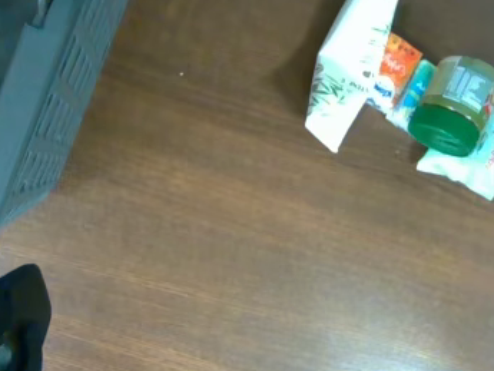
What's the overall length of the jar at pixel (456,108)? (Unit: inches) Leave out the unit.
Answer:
4
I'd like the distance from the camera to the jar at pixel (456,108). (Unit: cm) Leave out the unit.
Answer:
43
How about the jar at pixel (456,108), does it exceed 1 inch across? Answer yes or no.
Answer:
Yes.
